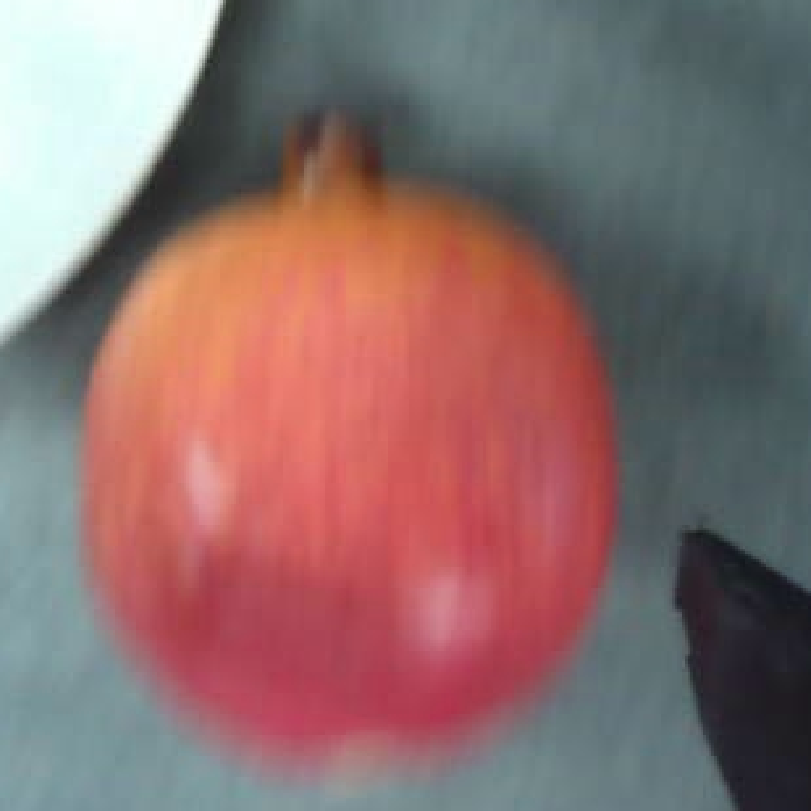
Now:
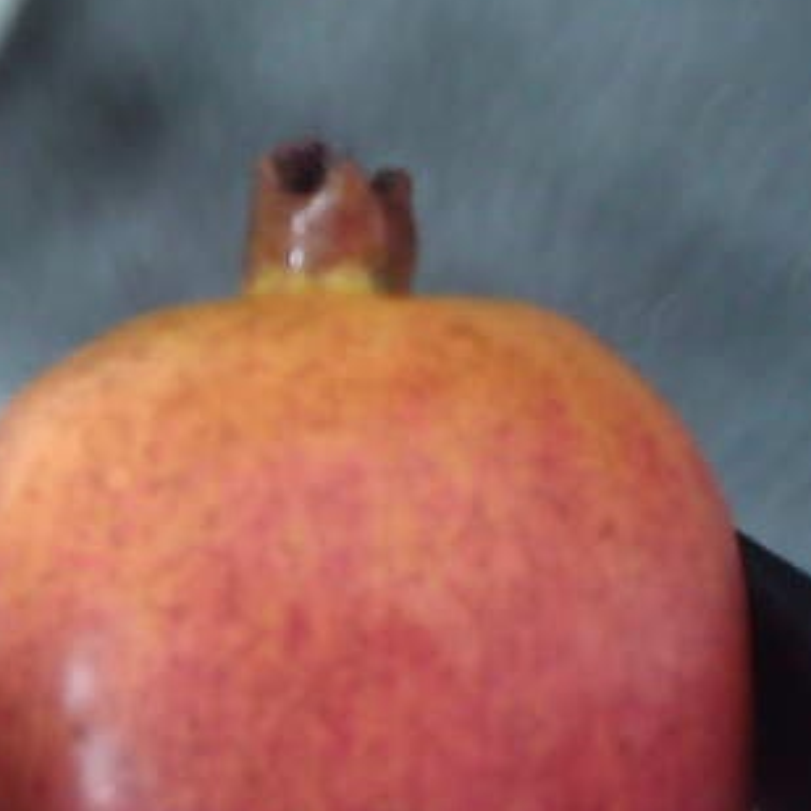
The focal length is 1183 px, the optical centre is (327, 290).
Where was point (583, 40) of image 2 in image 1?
[580, 154]
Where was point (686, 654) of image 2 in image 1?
moved
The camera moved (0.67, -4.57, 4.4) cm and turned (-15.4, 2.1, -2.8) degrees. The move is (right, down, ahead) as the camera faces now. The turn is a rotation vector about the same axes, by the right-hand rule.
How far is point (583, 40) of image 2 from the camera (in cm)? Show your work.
Same point in image 1: (580, 154)
Lens distortion: small
Corrected for the turn = (580, 154) rotated by (15.4, -2.1, 2.8) degrees = (565, -172)
Shift in y = -172 - 40 = -212 px
Pixels from centre = -172 - 290 = -462 px
Depth = (focal length * move down - pixels from centre * move ahead) / shift = (1183 * (-4.57) - (-462) * 4.4) / (-212) = (-5406.31 - (-2032.8)) / (-212) = -3373.51 / (-212) = 15.9 cm
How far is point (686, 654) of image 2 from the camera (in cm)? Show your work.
Same point in image 1: it moved, so can't triangulate
Estimated depth: about 8.8 cm
